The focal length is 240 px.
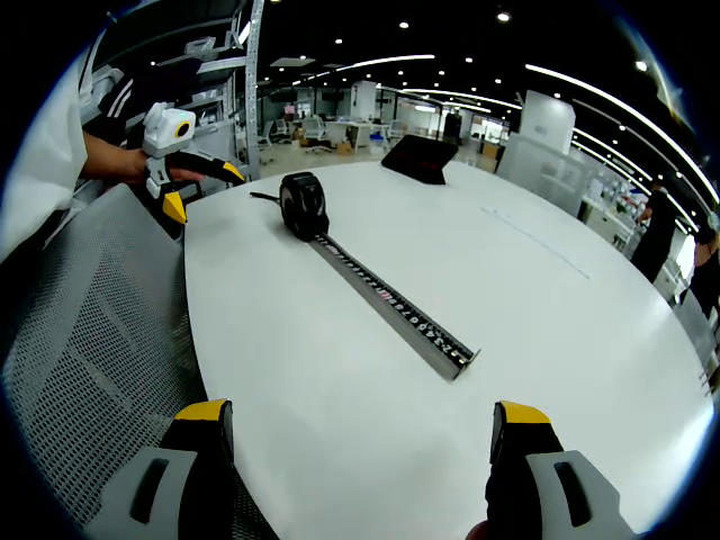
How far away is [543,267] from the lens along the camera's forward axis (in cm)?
28.8

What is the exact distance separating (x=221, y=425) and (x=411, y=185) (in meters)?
0.541

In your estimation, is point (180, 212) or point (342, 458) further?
point (180, 212)

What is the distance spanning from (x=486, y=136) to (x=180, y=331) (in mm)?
6194

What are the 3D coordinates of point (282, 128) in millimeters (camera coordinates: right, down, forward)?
(-1869, -3632, 4409)

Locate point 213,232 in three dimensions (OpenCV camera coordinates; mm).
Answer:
(-243, -86, 323)

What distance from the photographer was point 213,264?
255 mm

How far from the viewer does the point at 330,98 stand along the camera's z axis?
184.11 inches

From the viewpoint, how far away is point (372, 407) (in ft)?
0.486

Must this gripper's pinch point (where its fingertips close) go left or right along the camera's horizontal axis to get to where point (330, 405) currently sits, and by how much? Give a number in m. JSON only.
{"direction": "left", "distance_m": 0.027}

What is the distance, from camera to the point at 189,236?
1.054 feet

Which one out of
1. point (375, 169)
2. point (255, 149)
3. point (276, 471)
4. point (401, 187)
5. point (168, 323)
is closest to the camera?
point (276, 471)

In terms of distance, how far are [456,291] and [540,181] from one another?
3.420 ft

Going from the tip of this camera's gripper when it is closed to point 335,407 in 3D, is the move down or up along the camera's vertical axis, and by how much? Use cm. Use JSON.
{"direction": "down", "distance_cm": 2.2}

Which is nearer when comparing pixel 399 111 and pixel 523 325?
pixel 523 325

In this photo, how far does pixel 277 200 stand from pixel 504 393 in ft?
1.526

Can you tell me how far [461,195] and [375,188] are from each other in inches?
7.64

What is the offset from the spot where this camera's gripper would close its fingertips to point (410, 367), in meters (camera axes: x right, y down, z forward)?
(0.032, 0.001, 0.048)

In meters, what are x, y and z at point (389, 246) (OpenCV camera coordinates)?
(0.032, -0.048, 0.293)

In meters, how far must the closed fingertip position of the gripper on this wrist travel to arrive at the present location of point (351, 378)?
0.042

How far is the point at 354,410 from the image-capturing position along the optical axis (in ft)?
0.480

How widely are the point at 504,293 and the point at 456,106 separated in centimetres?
681.3

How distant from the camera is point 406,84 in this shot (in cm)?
453.0

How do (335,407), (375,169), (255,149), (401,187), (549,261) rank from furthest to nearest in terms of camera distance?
(255,149)
(375,169)
(401,187)
(549,261)
(335,407)

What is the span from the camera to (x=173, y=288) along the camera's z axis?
9.66 inches

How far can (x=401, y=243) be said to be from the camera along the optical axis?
300 mm
